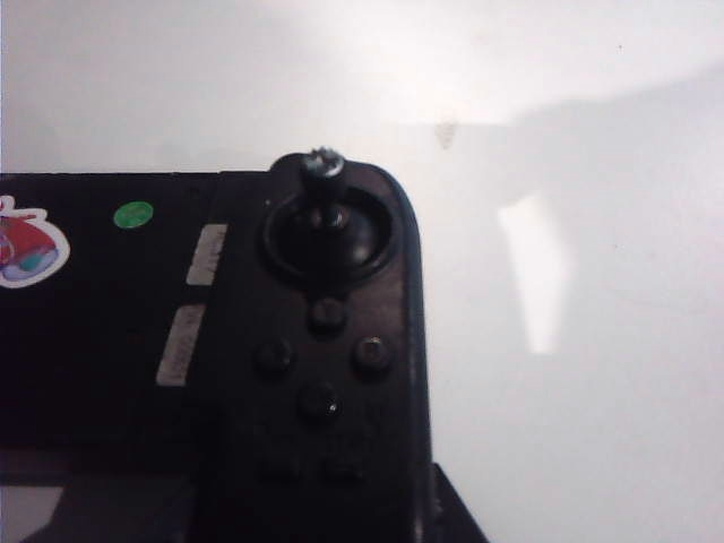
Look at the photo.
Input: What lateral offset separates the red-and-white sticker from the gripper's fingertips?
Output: 73 mm to the left
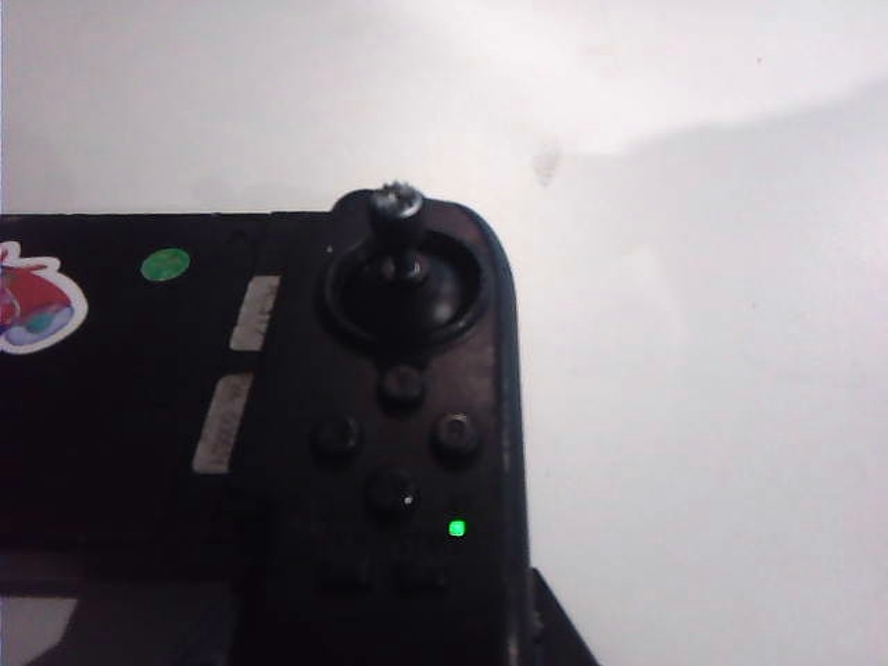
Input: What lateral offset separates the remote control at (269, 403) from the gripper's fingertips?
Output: 19 mm to the left
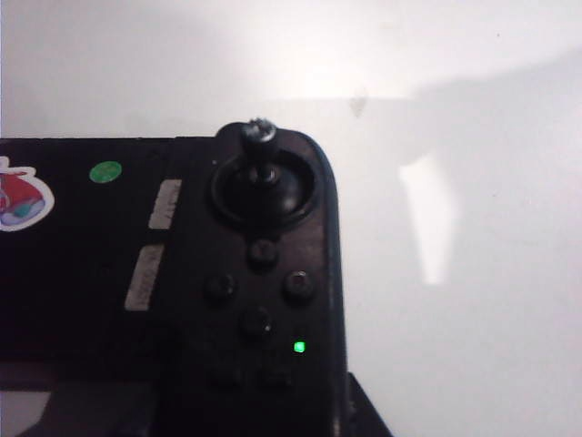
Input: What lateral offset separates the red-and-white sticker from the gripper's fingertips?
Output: 72 mm to the left
